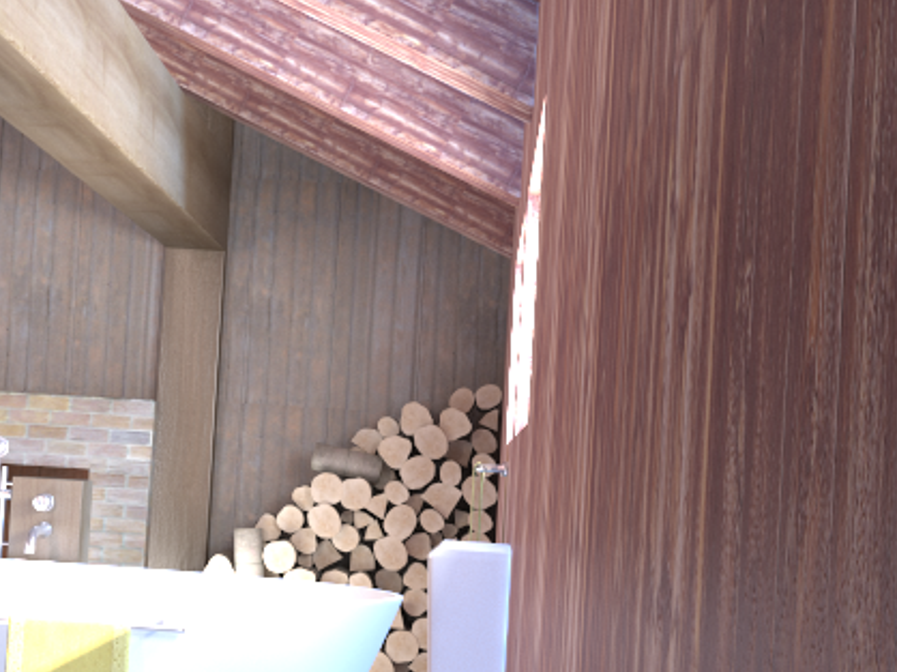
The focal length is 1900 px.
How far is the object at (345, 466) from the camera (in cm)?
799.5
